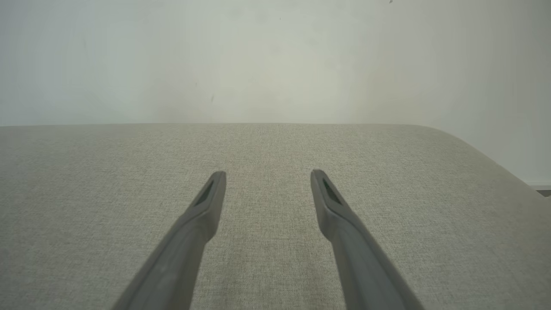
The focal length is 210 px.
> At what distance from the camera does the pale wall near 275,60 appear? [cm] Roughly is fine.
45 cm.
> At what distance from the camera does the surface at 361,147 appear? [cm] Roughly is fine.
30 cm.
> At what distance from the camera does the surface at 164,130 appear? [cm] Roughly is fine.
34 cm.
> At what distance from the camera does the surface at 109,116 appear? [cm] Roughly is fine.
52 cm.
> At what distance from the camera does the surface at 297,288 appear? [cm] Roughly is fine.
14 cm.
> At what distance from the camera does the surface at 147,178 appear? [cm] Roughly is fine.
22 cm.
